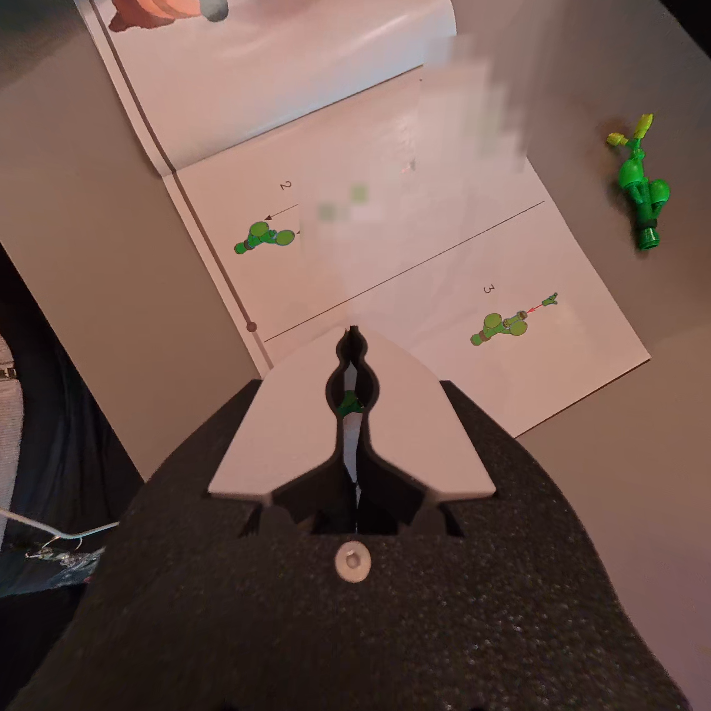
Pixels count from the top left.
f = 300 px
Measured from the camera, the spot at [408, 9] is 16.1 cm away.
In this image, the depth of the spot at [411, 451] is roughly 7.2 cm.
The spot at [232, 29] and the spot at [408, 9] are 9.6 cm apart.
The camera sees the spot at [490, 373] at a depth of 14.7 cm.
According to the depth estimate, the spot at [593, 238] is 15.8 cm from the camera.
